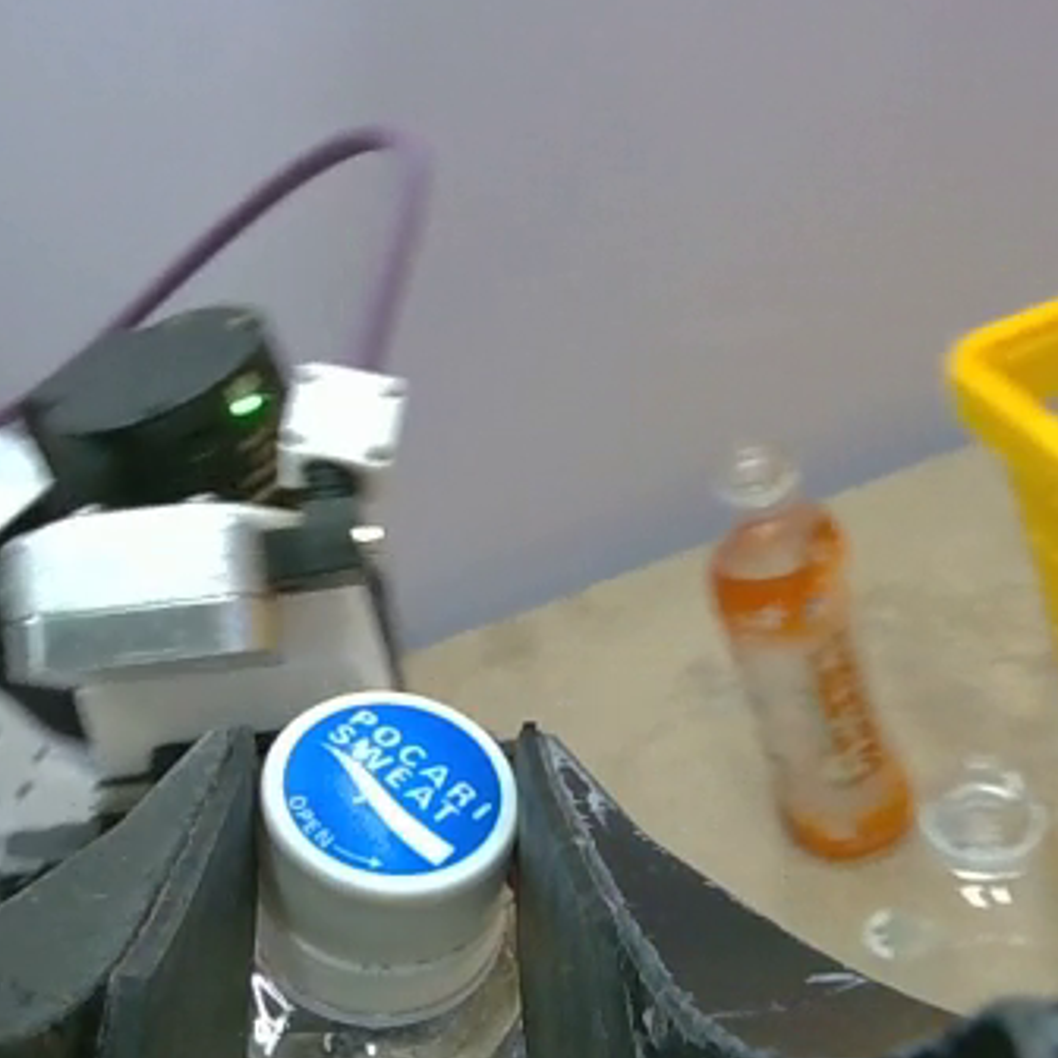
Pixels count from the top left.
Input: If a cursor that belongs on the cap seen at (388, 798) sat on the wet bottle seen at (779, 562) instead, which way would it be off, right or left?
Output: right
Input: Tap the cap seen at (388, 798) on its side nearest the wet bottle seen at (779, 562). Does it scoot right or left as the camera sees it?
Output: left
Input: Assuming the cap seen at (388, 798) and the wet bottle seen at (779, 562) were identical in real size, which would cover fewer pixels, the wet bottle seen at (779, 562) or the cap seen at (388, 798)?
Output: the wet bottle
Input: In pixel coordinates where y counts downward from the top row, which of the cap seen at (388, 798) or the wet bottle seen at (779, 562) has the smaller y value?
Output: the wet bottle
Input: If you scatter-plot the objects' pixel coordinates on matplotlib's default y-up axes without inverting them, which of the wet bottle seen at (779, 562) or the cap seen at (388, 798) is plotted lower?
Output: the wet bottle
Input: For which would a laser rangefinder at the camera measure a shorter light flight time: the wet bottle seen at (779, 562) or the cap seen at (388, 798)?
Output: the cap
